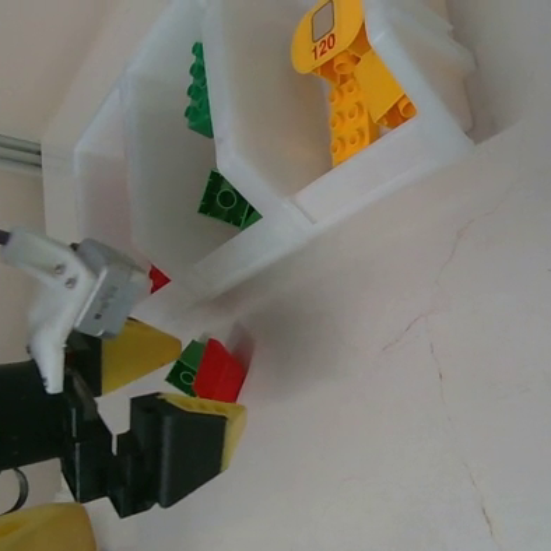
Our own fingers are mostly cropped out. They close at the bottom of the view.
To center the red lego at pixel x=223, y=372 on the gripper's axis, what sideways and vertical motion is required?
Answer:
104 mm left and 138 mm down.
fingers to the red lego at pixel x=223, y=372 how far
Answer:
334 mm.
